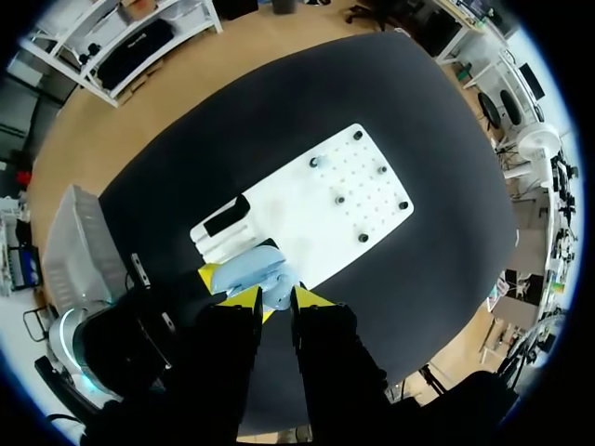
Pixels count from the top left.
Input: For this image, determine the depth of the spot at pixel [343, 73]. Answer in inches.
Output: 10.5 in.
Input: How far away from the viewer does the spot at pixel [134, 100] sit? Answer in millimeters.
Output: 1078 mm.
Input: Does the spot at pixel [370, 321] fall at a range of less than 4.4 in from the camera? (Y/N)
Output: N.
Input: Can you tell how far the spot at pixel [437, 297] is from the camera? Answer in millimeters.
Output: 248 mm.
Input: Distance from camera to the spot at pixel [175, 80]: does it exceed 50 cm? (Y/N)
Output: Y.
